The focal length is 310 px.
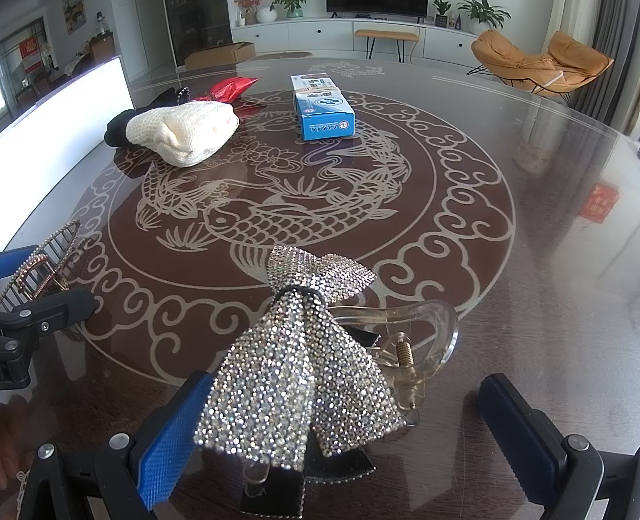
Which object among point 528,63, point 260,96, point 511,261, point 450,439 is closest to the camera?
point 450,439

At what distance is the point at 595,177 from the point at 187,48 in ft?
12.11

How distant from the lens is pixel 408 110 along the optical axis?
274mm

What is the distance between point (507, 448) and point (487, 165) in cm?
20.1

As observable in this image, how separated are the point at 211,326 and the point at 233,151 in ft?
0.51

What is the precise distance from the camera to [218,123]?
20.1 centimetres

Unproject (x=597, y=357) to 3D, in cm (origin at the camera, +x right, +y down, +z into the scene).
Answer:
(13.6, 4.6, 10.1)

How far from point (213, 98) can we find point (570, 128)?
1.453 ft

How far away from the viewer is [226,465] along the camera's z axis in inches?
3.60

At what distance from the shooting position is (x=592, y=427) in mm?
80

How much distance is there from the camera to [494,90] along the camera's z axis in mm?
351

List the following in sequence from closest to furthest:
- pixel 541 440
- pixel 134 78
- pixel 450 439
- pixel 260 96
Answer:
pixel 541 440
pixel 450 439
pixel 260 96
pixel 134 78

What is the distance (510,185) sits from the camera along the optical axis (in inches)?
7.42

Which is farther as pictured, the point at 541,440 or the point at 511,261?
the point at 511,261

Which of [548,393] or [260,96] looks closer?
[548,393]

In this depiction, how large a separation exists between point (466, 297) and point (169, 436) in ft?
0.43

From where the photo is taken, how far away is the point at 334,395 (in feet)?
0.21

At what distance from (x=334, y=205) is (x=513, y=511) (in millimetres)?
176

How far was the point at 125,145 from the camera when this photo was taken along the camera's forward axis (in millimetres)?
272

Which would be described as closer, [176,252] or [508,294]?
[508,294]

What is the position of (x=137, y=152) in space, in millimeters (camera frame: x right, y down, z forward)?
(-189, -114, 266)

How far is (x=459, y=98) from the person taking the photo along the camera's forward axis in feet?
1.01

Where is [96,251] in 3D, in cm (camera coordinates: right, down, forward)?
(-15.5, -0.9, 17.2)
